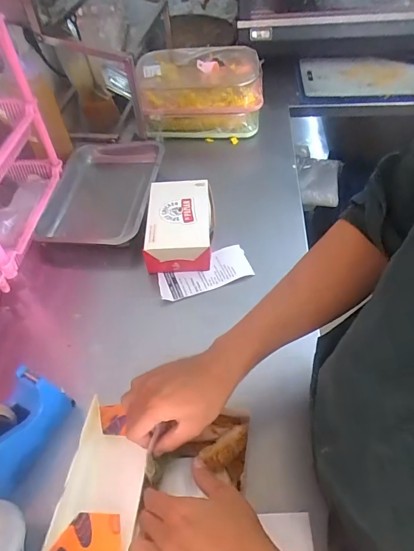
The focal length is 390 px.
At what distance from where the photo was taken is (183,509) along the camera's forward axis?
358mm

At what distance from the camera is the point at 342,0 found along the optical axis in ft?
3.33

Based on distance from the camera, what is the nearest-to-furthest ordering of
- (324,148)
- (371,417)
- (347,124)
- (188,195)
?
(371,417)
(188,195)
(347,124)
(324,148)

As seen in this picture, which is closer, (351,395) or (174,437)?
(351,395)

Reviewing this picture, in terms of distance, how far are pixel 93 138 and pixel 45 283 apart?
0.37 m

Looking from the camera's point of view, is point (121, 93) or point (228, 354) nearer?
point (228, 354)

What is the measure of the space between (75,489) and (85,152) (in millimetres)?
708

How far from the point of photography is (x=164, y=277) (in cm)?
68.3

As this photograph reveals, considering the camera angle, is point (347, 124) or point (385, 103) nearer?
point (385, 103)

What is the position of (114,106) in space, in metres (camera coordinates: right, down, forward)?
(-0.237, -0.433, 0.998)

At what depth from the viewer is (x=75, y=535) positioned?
41.8cm

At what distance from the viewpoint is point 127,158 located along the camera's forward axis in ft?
2.91

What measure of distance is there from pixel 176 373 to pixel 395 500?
224mm

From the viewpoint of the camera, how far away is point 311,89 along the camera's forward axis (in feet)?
3.45

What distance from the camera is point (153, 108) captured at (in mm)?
886

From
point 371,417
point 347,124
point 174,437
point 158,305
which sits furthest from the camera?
point 347,124

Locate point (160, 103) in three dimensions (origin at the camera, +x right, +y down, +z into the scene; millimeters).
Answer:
(-105, -392, 886)

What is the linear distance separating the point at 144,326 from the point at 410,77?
1.03m

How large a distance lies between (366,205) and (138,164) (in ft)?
2.09

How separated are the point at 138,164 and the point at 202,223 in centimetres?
31.5

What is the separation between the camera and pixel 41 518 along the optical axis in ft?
1.60

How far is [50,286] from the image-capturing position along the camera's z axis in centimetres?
73.5

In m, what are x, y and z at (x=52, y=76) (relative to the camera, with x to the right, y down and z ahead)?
(-0.408, -0.528, 1.033)
